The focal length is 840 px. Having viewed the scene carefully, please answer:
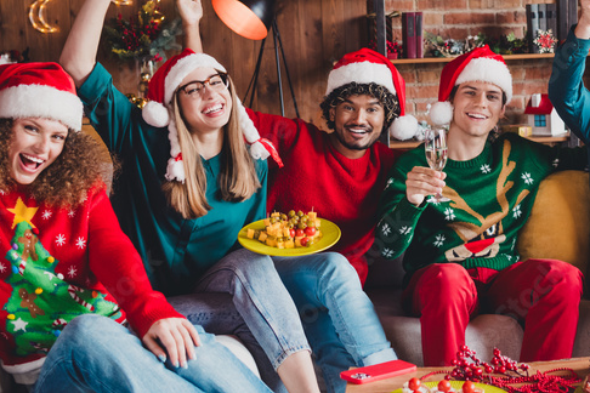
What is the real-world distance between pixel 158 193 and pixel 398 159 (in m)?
0.67

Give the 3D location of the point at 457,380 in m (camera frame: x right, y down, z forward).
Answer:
(0.31, 0.35, 1.62)

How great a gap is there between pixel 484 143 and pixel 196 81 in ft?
2.76

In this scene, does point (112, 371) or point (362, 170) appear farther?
point (362, 170)

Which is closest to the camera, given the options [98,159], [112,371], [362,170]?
[112,371]

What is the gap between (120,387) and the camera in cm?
171

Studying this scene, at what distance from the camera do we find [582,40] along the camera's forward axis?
225cm

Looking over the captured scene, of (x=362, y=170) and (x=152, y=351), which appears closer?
(x=152, y=351)

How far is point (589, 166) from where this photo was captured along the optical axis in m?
2.42

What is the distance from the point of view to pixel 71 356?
1.73 metres

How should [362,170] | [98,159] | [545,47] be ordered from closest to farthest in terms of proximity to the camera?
1. [98,159]
2. [362,170]
3. [545,47]

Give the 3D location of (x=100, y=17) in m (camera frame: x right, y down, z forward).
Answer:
(-0.50, -0.47, 2.22)

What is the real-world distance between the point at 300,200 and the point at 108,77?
2.09ft

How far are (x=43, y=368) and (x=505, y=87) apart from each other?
144cm

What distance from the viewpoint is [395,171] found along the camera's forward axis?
2.34 metres

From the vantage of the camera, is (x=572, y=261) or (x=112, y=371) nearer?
(x=112, y=371)

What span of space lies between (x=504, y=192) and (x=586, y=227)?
0.30 metres

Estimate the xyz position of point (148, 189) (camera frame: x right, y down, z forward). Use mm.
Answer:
(-392, -22, 2364)

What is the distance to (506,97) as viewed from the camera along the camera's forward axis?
2460mm

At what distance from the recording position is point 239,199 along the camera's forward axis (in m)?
2.35

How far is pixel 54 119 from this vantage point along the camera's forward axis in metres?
2.05

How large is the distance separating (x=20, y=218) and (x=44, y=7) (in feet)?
9.60

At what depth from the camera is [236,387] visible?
179 centimetres
